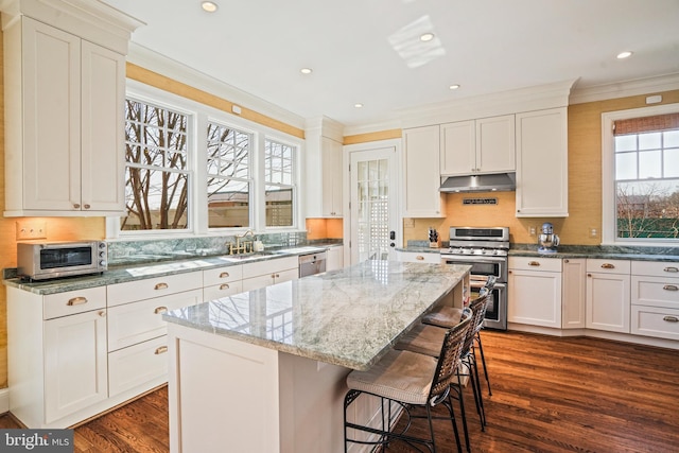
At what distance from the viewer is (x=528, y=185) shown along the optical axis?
4.09 m

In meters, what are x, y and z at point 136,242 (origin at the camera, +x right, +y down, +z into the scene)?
(-1.87, 0.15, 3.08)

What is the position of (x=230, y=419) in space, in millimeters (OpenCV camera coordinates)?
(-445, 790, 1372)

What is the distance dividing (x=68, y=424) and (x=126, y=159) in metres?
2.14

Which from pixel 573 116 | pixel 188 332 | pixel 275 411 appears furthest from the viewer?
pixel 573 116

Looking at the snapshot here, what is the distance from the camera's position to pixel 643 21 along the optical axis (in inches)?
104

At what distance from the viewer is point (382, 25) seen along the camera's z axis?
8.80 ft

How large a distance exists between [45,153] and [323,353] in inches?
96.5

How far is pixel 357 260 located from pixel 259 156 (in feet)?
7.61

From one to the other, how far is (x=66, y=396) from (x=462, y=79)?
4.42m

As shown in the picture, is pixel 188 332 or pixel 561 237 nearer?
pixel 188 332

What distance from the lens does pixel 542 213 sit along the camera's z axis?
404 centimetres

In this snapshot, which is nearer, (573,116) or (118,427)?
(118,427)

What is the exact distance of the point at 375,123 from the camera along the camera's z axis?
17.6 ft

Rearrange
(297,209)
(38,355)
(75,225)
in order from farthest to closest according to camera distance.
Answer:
(297,209) > (75,225) > (38,355)

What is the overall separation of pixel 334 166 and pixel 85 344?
4.07 metres

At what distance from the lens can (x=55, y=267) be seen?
2.27m

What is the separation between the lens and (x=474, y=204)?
4.67 metres

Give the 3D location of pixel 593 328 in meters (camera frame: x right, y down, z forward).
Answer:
(2.88, 1.15, 3.79)

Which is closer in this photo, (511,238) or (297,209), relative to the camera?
(511,238)

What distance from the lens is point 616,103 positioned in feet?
12.9

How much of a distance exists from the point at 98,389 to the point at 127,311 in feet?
1.75

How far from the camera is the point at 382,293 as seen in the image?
196cm
